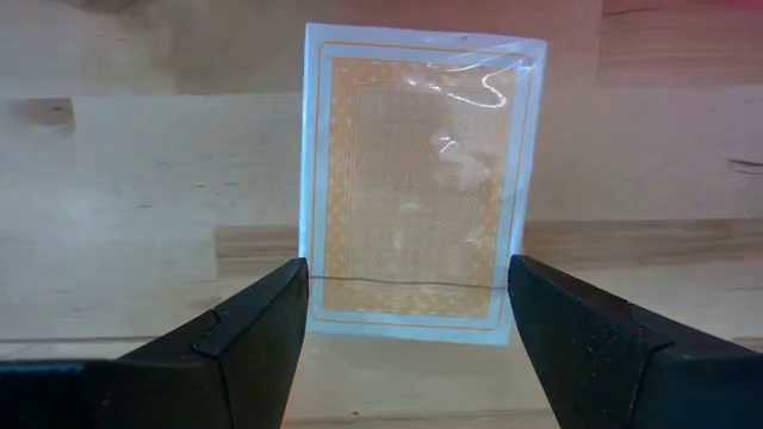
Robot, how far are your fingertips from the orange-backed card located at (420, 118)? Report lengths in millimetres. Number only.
45
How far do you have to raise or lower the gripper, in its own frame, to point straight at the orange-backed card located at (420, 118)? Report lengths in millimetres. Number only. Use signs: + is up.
42
